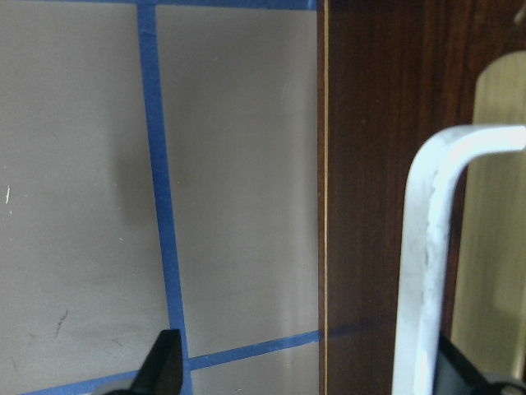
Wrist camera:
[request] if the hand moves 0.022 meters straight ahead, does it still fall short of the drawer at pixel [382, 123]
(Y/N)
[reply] Y
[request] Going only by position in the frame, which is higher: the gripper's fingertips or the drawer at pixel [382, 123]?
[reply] the drawer at pixel [382, 123]
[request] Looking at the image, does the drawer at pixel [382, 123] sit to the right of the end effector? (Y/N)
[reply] Y
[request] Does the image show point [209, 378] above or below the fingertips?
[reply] below
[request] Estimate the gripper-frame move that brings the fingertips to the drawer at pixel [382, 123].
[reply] right by 0.047 meters, up by 0.091 meters, forward by 0.046 meters
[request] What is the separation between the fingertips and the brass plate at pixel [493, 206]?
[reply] 0.091 meters
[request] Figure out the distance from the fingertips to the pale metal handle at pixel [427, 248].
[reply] 0.066 meters
